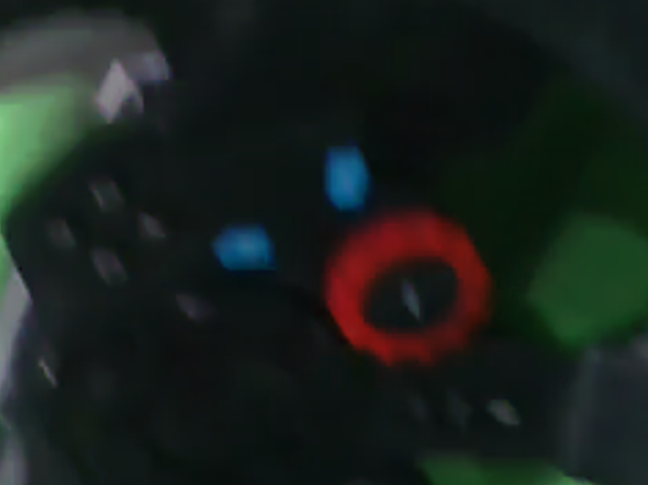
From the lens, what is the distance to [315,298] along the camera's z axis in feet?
0.829

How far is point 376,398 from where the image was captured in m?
0.258

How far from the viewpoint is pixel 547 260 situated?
306mm

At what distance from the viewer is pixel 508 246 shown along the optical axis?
0.999 feet

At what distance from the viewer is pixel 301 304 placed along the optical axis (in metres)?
0.252
